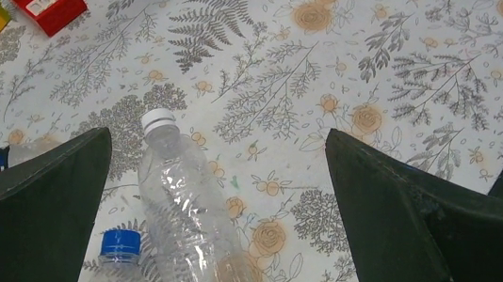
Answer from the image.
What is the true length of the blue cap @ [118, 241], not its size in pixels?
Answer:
2.9 centimetres
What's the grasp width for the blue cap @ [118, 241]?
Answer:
1.7 centimetres
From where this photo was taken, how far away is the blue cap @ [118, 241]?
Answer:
28.3 centimetres
